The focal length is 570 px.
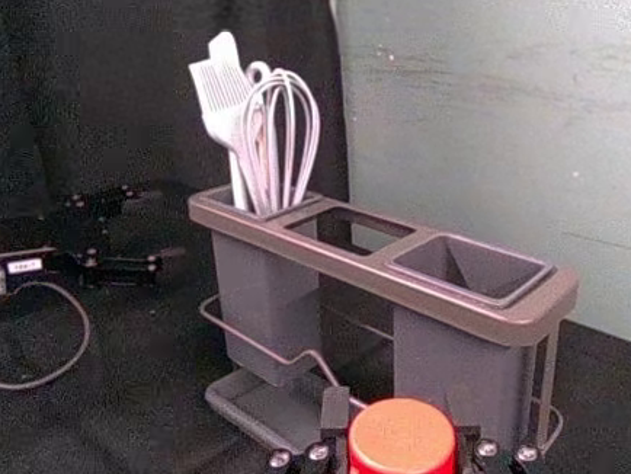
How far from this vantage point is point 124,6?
0.82 metres

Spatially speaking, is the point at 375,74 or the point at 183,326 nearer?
the point at 183,326

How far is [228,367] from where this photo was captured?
46.8 cm

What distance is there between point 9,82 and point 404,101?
22.34 inches

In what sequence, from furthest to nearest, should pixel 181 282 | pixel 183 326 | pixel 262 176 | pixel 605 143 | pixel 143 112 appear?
pixel 143 112
pixel 605 143
pixel 181 282
pixel 183 326
pixel 262 176

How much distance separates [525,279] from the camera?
0.27 m

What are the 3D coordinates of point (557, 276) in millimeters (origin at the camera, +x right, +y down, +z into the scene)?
(109, 18, 253)

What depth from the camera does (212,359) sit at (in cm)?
47.7

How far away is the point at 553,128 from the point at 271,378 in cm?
56.6

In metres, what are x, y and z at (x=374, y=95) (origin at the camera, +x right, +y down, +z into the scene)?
(0.100, -0.242, 0.957)

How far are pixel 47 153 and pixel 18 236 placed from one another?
456 millimetres

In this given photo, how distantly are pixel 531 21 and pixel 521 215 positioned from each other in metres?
0.28

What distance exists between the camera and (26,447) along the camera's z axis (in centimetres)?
40.7

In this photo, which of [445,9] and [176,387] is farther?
[445,9]

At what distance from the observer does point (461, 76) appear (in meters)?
0.82

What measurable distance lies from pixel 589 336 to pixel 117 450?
1.257ft

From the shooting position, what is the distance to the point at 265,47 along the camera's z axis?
0.93 metres

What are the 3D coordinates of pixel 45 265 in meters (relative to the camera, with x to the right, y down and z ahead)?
(-0.196, 0.020, 0.433)

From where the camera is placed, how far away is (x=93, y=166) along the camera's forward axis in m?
0.88

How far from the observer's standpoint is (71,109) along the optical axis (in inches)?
32.93

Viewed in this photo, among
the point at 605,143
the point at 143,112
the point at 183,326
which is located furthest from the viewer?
the point at 143,112

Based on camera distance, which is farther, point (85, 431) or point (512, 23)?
point (512, 23)

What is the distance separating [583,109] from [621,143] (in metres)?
0.06
